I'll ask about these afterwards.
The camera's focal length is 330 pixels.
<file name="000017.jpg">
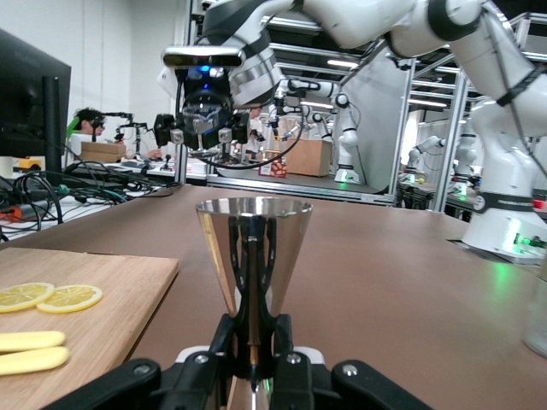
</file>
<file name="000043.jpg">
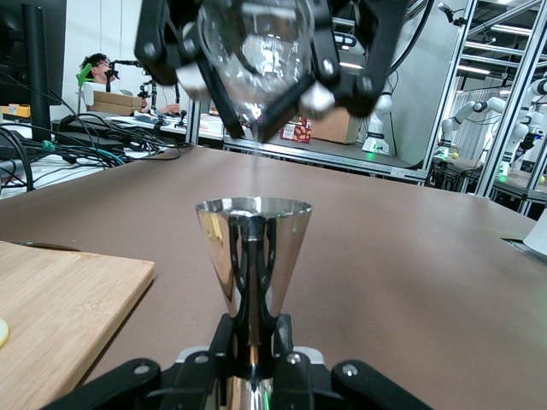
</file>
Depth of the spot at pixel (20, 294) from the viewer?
27.0 cm.
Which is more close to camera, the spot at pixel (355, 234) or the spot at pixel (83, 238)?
The spot at pixel (83, 238).
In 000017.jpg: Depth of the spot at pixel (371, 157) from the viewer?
266.9 cm.
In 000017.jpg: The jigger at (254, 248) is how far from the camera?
11.7 cm.
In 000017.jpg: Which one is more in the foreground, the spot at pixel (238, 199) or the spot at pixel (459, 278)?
The spot at pixel (238, 199).
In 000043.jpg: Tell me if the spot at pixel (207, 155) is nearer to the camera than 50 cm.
Nope.
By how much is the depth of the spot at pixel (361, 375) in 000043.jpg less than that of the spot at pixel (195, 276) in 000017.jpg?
37.6 cm.
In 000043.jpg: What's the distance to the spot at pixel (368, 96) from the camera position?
19.6 cm.
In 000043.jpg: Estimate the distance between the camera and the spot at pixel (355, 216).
73.7 cm.
